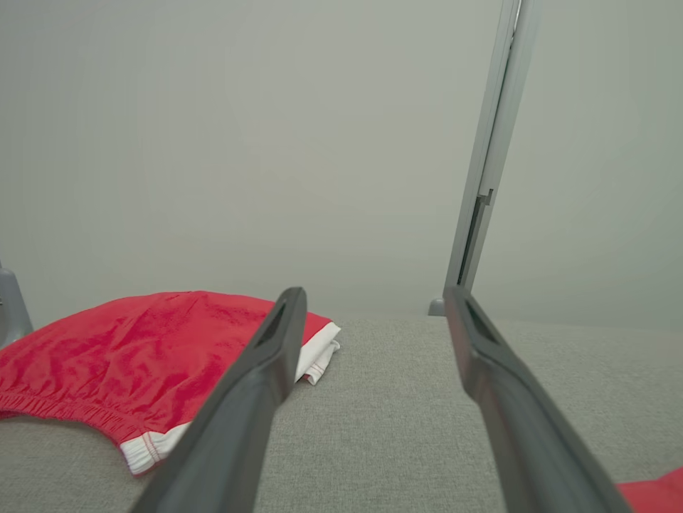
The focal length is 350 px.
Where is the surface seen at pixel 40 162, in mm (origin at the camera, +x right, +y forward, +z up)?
(-580, 731, 180)

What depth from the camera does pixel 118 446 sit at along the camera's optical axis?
247mm

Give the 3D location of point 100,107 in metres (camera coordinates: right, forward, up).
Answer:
(-0.437, 0.687, 0.272)

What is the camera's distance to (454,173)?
0.70m

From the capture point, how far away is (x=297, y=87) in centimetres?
65.9

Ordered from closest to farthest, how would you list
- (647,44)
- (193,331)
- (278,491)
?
(278,491), (193,331), (647,44)

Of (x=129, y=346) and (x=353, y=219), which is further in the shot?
(x=353, y=219)

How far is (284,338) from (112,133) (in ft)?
2.59

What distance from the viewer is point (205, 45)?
2.109 feet

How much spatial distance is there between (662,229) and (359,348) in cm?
79.6

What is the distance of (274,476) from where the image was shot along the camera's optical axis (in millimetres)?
237

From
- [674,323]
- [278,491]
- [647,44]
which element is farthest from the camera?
[674,323]

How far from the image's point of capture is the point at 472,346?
0.250 feet

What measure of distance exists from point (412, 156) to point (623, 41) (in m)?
0.44

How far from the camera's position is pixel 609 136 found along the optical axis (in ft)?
2.13

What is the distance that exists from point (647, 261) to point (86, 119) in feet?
4.01

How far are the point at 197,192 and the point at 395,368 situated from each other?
1.876ft

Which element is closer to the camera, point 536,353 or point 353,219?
point 536,353

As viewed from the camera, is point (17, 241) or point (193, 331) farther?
point (17, 241)

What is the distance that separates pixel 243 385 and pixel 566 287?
0.90 m

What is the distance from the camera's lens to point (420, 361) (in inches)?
14.28

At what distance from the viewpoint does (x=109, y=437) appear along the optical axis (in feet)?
0.83

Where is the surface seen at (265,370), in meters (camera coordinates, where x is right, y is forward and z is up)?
(-0.015, 0.072, -0.023)
